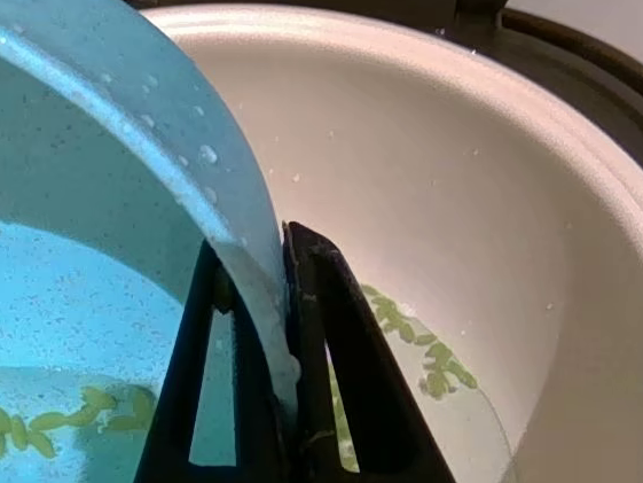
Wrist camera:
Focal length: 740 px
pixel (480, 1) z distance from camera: 258 mm.
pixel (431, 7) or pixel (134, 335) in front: Pixel (134, 335).
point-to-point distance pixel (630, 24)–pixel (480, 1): 167 mm.
